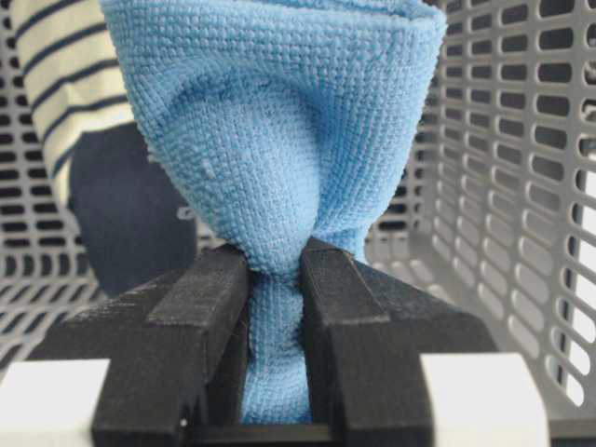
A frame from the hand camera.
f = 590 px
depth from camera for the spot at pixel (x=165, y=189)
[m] About 0.377 m
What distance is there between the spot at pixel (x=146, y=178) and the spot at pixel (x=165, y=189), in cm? About 1.4 cm
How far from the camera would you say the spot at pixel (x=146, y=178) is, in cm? About 37.6 cm
